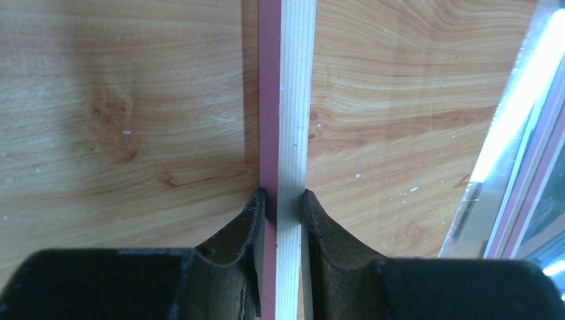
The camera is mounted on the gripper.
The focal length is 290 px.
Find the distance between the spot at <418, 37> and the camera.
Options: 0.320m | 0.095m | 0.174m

0.174m

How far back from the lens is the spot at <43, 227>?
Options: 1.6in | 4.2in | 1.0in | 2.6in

4.2in

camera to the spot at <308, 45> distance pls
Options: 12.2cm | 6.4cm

12.2cm

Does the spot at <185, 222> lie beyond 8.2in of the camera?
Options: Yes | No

No

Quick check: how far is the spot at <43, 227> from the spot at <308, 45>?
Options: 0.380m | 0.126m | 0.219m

0.126m

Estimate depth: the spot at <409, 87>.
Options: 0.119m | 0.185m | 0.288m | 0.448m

0.185m

